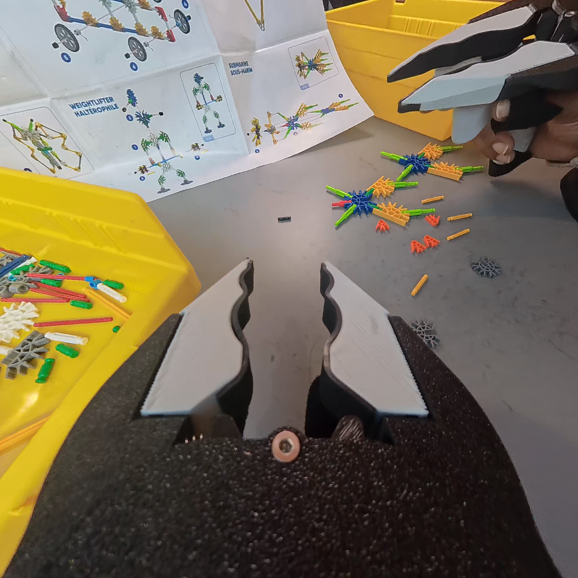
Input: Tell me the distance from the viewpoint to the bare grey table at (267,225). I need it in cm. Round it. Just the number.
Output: 27
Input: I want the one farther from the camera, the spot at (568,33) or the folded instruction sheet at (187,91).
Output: folded instruction sheet at (187,91)
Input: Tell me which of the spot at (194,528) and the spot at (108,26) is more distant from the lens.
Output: spot at (108,26)
